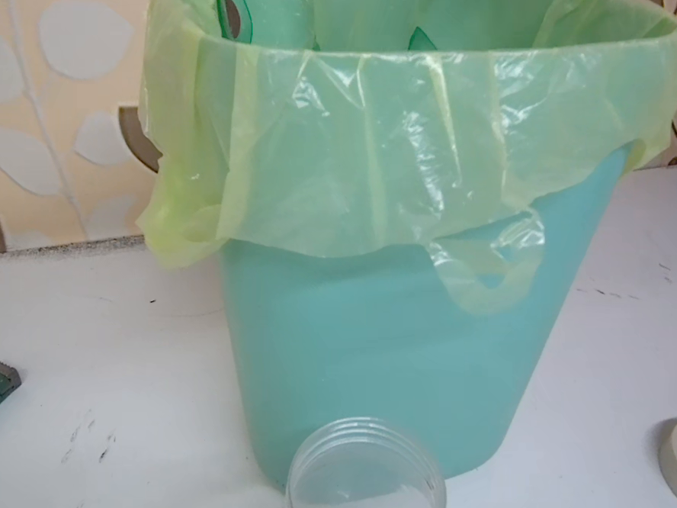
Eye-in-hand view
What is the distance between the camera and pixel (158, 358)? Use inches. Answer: The camera is 16.3 inches from pixel (158, 358).
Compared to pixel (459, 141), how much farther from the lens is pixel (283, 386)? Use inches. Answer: Just about 3.4 inches.
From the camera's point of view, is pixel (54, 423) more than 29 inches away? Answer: Nope
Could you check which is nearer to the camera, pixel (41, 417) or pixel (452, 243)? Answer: It looks like pixel (452, 243) is nearer.
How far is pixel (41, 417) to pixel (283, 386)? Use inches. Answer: Looks like 8.9 inches.
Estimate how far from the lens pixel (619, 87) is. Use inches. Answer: Estimated at 7.1 inches.
